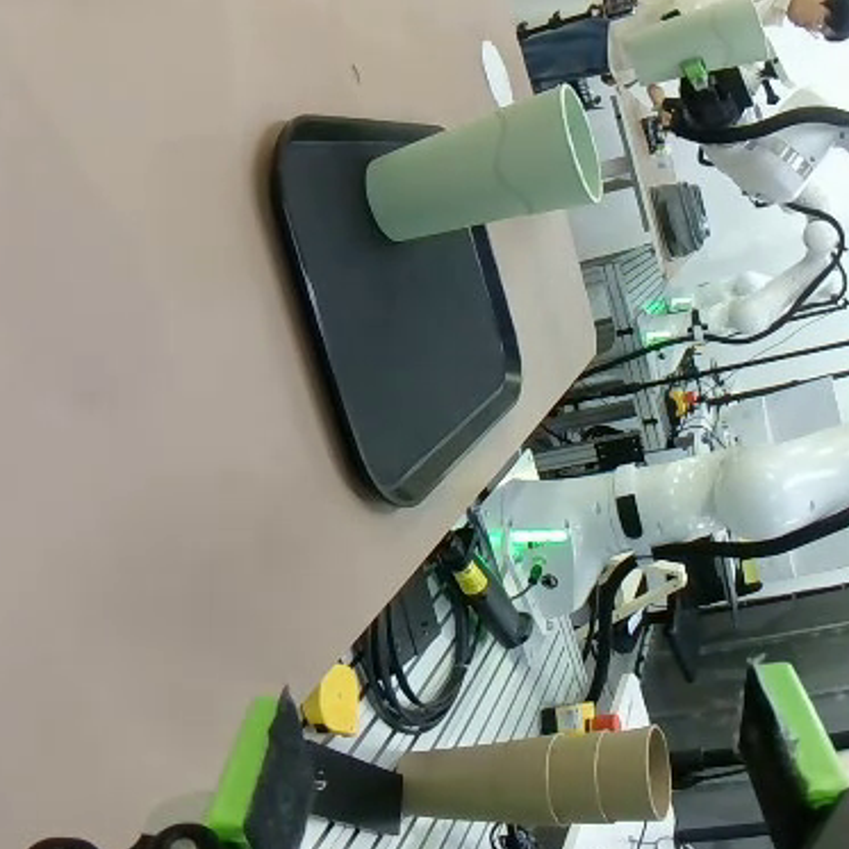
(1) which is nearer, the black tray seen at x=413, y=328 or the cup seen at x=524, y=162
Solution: the cup
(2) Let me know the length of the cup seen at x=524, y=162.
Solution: 16.1 centimetres
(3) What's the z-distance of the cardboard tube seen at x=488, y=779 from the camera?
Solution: 66.5 centimetres
